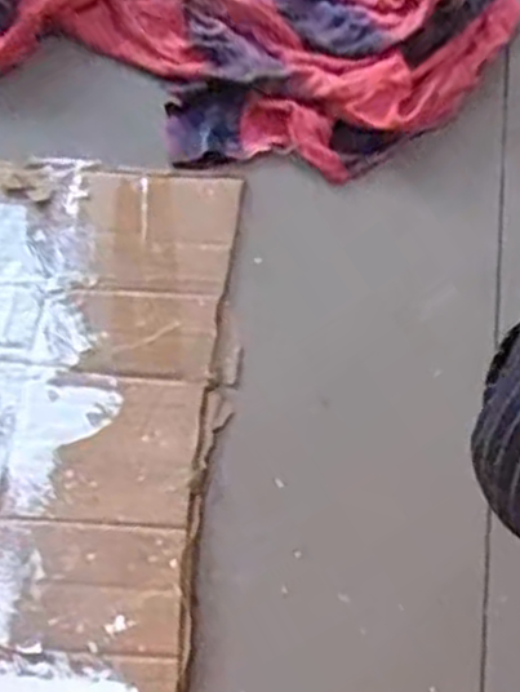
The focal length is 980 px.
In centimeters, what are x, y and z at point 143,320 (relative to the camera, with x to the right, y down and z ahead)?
(-7.6, -1.6, 66.2)

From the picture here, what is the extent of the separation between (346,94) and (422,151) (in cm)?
6.7

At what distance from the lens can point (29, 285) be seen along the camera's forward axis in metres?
0.680

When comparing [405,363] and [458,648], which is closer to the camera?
[458,648]

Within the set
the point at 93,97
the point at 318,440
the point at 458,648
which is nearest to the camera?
the point at 458,648

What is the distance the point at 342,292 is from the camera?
652 mm

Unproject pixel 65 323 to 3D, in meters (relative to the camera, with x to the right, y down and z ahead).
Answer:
(-0.127, -0.015, 0.664)

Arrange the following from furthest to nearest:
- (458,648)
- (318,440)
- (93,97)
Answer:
(93,97) → (318,440) → (458,648)

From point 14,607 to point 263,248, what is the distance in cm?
27.6

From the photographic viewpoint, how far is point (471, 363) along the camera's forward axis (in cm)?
62.9

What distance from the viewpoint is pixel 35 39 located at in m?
0.772

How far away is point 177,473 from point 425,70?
33.2 centimetres

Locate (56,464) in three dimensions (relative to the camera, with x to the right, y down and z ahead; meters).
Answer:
(-0.125, 0.073, 0.624)

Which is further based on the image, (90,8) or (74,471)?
(90,8)

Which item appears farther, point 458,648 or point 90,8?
point 90,8

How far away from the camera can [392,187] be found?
2.241 feet

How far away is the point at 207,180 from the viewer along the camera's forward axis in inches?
27.70

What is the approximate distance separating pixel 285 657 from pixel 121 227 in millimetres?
312

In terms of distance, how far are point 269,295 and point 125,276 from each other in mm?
99

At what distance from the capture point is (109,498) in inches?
24.02

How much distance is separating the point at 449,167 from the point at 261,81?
0.488 feet

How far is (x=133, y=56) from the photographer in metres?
0.735

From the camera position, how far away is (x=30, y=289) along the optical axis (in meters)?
0.678
